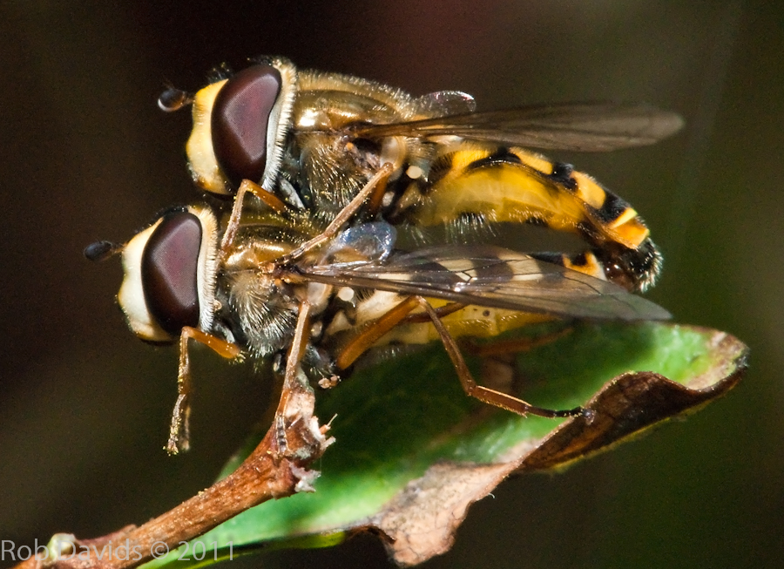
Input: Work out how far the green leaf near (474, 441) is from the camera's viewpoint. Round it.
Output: 2 cm
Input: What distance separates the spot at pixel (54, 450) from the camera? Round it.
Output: 3 cm
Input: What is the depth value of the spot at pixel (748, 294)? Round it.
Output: 3 cm
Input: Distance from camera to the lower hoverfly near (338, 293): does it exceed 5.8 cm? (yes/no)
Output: no
